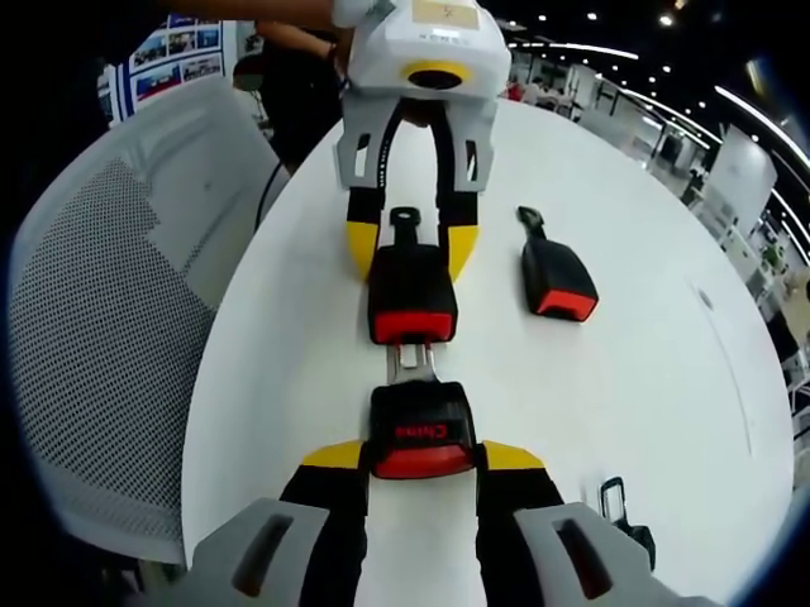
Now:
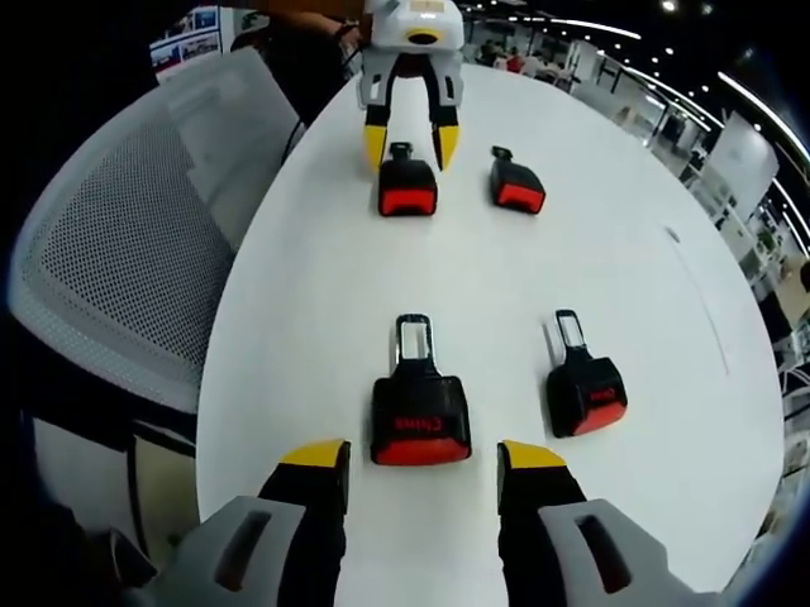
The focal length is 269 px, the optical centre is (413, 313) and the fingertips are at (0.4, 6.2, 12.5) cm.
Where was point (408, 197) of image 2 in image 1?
[412, 323]
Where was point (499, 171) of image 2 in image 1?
[536, 259]
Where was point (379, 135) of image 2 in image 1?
[368, 234]
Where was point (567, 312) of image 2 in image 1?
[615, 481]
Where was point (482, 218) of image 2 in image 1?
[516, 333]
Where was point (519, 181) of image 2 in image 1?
[566, 283]
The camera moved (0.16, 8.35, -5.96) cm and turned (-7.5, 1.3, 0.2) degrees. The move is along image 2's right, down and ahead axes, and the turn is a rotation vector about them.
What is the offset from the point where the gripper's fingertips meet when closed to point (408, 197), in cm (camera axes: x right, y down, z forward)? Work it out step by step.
In image 1: (412, 323)
Lens distortion: too large to triangulate
Depth ~ 21.0 cm
Right of the camera ~ -0.5 cm
Down from the camera ~ -9.7 cm
From the fingertips = (right, down, depth) - fingertips = (-0.5, -9.7, 21.0) - (0.4, 6.2, 12.5) = (-0.9, -15.9, 8.5) cm
Between the fingers? no
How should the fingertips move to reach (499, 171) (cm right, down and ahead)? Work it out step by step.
In image 1: (536, 259)
Lens distortion: too large to triangulate
Depth ~ 23.8 cm
Right of the camera ~ 8.8 cm
Down from the camera ~ -14.6 cm
From the fingertips = (right, down, depth) - fingertips = (8.8, -14.6, 23.8) - (0.4, 6.2, 12.5) = (8.4, -20.8, 11.3) cm
Between the fingers? no
